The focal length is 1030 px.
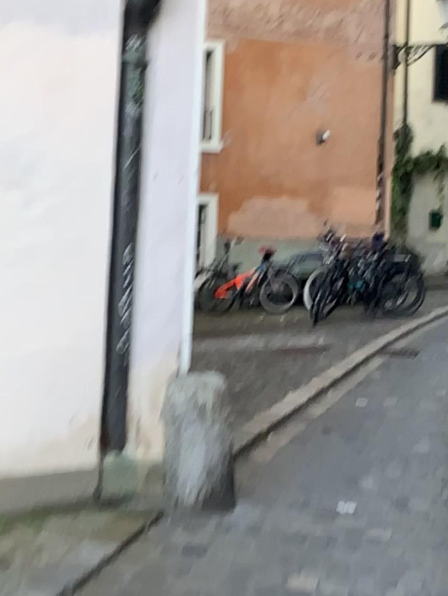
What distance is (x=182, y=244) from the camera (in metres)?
4.34

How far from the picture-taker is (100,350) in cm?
421

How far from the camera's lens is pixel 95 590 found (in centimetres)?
342

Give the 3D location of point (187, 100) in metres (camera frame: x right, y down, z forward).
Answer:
(-0.16, -0.83, 4.32)

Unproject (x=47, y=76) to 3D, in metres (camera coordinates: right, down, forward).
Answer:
(-0.68, -0.86, 4.01)

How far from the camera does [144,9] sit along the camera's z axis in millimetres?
4206

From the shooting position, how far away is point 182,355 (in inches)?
174

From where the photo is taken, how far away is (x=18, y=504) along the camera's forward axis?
13.2 ft

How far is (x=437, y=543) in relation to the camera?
4.05 metres

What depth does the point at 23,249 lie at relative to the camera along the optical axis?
3992 mm

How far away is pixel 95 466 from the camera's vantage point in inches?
165

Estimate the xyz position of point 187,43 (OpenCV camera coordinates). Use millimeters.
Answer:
(-157, -1077, 4303)

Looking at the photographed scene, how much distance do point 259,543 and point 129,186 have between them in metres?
1.51
